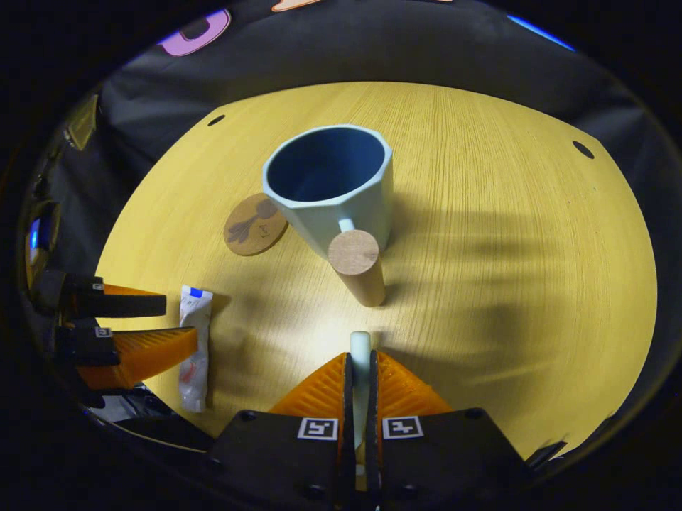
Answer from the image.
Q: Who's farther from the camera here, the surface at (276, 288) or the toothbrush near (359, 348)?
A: The surface at (276, 288).
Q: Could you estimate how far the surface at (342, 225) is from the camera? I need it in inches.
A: Approx. 4.0 inches.
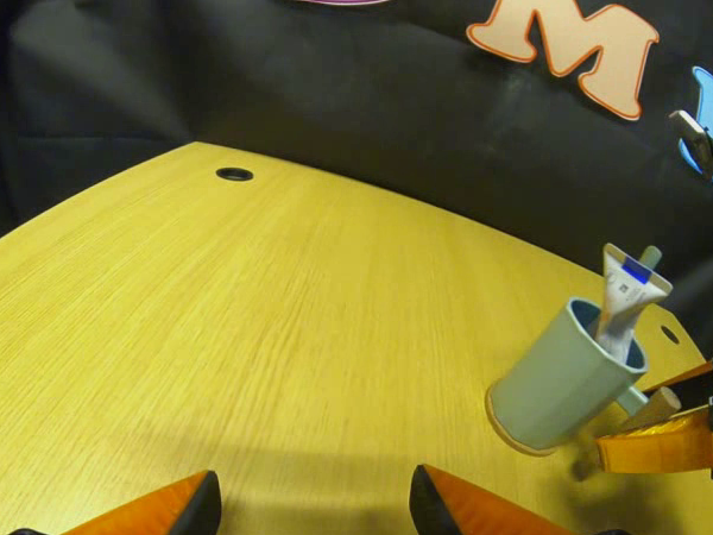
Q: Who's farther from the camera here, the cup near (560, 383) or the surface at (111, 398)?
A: The cup near (560, 383).
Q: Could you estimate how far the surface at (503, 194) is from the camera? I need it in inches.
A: Approx. 24.8 inches.
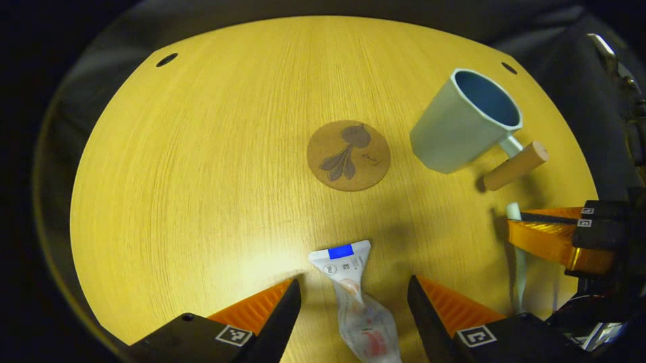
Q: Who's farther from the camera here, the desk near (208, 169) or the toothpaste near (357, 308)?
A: The desk.
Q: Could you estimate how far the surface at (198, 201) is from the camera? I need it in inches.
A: Approx. 7.6 inches.
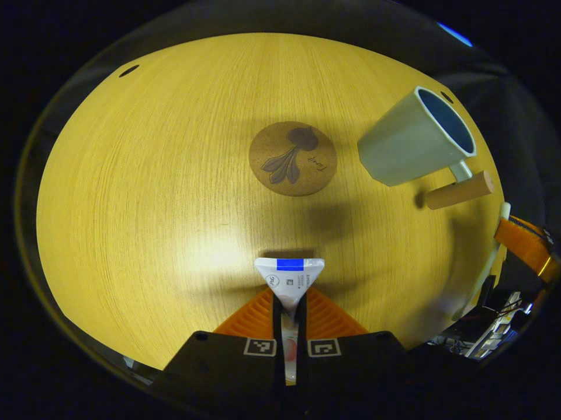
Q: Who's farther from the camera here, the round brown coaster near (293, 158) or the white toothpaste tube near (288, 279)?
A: The round brown coaster.
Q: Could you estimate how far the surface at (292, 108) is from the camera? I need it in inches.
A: Approx. 7.3 inches.
